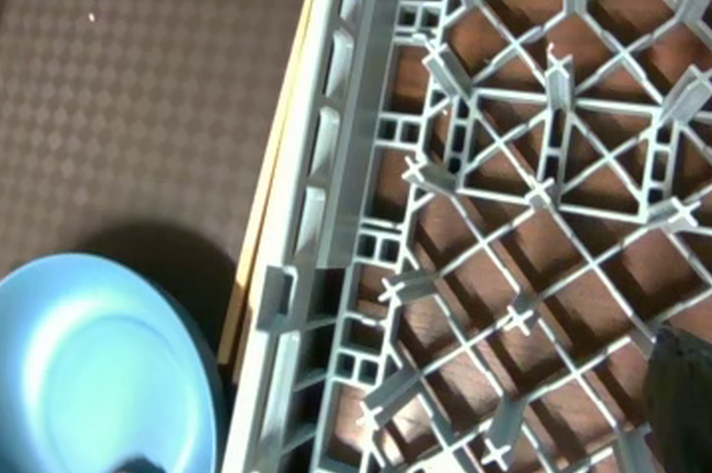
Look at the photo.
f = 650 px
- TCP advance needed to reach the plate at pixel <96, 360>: 10.1in
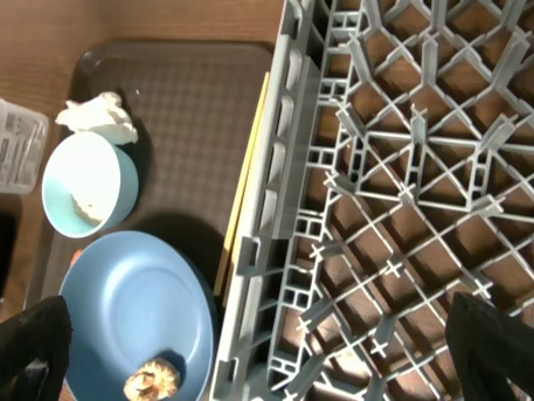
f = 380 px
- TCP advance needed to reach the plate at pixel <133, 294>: 10.7in
